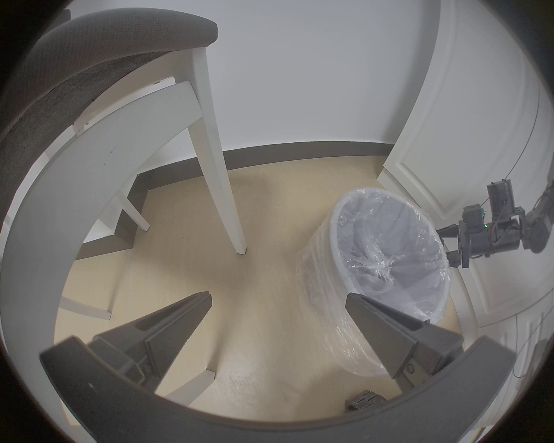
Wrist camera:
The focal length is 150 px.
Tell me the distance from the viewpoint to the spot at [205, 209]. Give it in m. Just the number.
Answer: 0.489
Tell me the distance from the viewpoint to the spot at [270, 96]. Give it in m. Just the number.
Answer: 0.418
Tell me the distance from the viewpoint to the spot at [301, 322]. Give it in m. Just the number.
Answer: 0.316
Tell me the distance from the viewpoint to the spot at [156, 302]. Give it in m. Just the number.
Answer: 0.306
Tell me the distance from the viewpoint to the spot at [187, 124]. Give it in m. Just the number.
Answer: 0.104
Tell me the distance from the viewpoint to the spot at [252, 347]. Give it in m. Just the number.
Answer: 0.277
